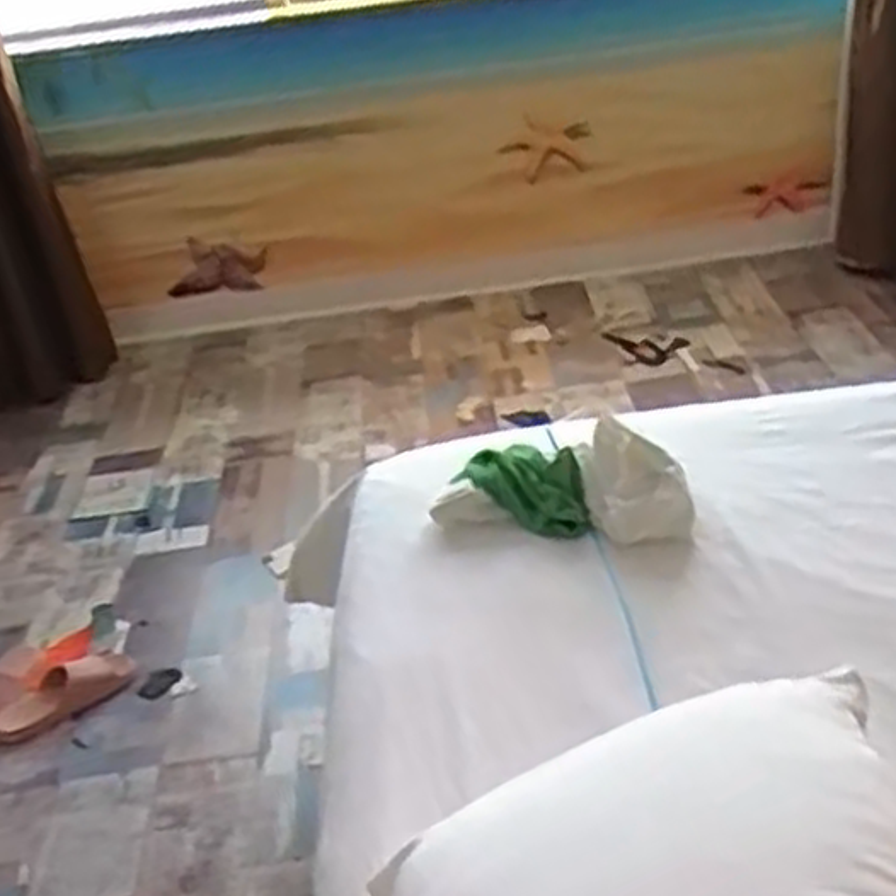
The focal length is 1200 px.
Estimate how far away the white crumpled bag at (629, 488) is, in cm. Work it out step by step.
Edges: (614, 416), (614, 544)
Actual size ~ 16.2 cm
Size in pixels = 544 - 416 = 128 px
Distance = focal length * actual size / size in pixels = 1200 * 16.2 / 128 = 151.9 cm
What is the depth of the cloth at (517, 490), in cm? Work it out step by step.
Edges: (459, 478), (582, 478)
Actual size ~ 15.9 cm
Size in pixels = 582 - 459 = 123 px
Distance = focal length * actual size / size in pixels = 1200 * 15.9 / 123 = 155.1 cm
